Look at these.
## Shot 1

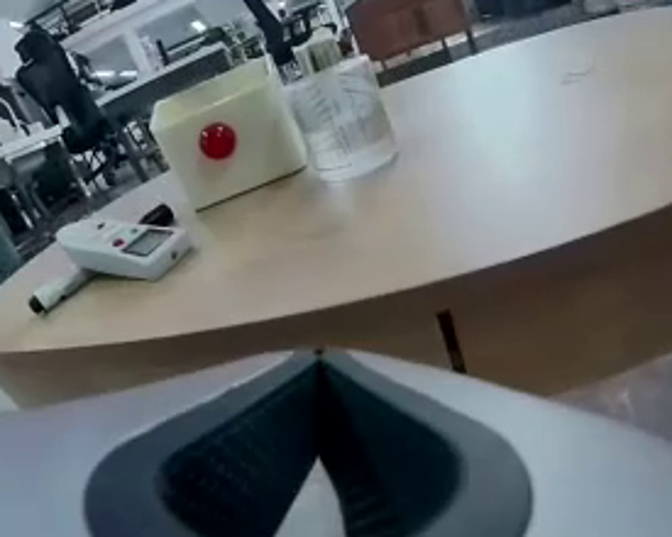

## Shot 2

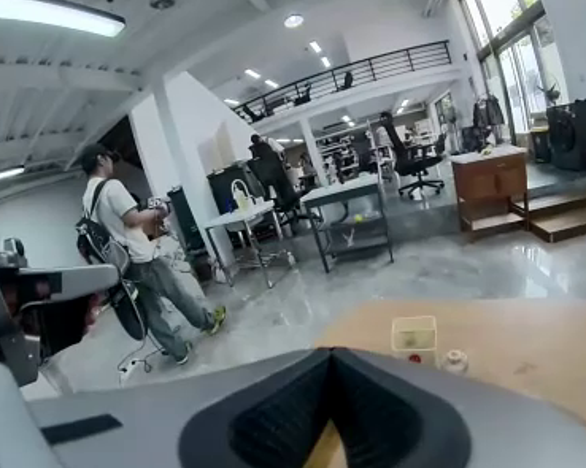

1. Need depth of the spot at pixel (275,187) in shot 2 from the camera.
273.3 cm.
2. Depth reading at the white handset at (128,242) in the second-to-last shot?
23.6 cm.
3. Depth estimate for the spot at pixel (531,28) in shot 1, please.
205.7 cm.
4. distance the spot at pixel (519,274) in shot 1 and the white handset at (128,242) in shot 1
23.4 cm.
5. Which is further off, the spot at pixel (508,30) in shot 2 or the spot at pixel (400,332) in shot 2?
The spot at pixel (508,30) in shot 2.
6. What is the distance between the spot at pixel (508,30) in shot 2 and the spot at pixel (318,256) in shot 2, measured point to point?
583.3 cm.
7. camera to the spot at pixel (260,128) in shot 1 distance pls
28.1 cm.
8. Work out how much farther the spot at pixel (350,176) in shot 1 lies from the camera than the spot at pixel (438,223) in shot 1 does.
8.4 cm.
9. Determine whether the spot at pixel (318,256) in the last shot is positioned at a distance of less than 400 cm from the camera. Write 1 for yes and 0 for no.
1
